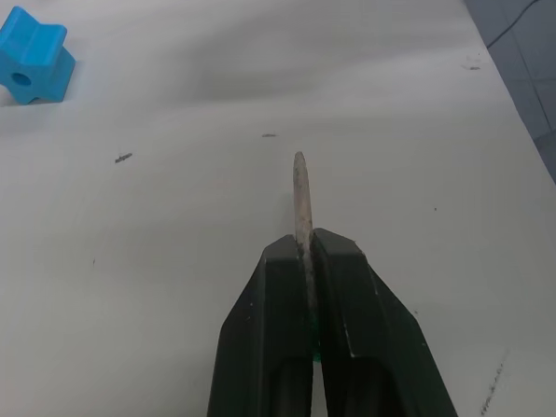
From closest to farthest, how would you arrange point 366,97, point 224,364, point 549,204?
point 224,364, point 549,204, point 366,97

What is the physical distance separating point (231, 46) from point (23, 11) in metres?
0.094

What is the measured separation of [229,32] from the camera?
19.1cm

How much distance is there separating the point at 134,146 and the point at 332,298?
0.392 ft

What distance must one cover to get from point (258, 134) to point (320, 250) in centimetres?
8.1

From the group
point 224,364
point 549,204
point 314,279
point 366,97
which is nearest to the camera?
point 224,364

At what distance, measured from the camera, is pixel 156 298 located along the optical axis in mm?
120

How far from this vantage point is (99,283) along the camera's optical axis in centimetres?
12.4

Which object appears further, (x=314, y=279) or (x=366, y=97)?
(x=366, y=97)

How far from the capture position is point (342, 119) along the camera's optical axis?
153 millimetres

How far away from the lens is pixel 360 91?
0.526 feet

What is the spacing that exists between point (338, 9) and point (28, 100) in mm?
161

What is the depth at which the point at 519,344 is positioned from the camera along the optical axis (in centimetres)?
10.6

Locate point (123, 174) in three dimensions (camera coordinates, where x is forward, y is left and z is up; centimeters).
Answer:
(14.7, 6.2, 1.4)

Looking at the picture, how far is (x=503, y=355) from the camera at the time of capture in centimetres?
10.5

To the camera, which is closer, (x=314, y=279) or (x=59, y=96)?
(x=314, y=279)

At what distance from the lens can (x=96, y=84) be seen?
0.582 ft

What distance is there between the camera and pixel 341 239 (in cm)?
8.7

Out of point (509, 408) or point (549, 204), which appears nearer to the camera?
point (509, 408)

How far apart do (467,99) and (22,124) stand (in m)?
0.199

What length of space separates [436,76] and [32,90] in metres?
0.183

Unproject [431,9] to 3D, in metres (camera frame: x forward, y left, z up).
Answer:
(0.187, -0.078, 0.101)

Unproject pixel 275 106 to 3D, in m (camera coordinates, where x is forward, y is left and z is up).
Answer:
(0.159, 0.001, 0.044)
